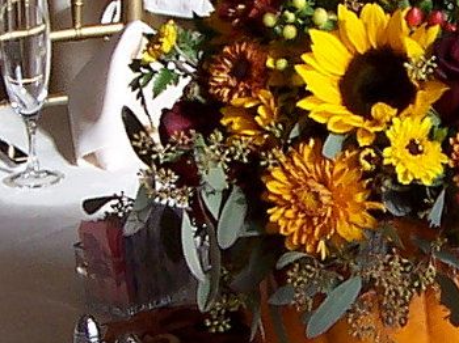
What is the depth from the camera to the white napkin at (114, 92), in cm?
272.4
